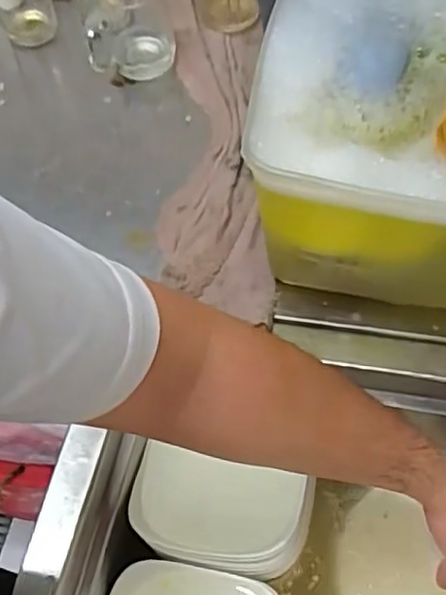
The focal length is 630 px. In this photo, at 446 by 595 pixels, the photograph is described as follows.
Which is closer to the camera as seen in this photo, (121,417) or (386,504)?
(121,417)

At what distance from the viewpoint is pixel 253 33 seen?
30.40 inches

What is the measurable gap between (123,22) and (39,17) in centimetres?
12.1

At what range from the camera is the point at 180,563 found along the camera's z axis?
0.53 meters

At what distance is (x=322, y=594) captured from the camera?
1.796 feet

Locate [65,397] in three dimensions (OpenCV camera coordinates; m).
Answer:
(-0.072, 0.048, 0.299)

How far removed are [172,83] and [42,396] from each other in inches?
21.40

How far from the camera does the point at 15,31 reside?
2.669 ft

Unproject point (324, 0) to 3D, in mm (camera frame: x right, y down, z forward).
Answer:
(85, -233, 544)

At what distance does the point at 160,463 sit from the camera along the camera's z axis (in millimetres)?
531

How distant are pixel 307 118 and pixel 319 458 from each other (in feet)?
0.83

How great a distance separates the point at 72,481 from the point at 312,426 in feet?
0.72

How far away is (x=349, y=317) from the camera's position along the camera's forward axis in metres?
0.56

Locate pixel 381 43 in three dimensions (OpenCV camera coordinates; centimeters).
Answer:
(12.9, -19.7, 52.9)

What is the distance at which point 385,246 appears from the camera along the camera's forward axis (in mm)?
486

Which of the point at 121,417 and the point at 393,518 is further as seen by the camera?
the point at 393,518

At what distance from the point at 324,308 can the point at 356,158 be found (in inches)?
5.93

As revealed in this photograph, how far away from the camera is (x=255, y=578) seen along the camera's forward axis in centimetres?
53.2

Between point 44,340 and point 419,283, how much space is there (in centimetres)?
34.2

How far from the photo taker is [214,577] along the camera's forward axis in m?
0.53
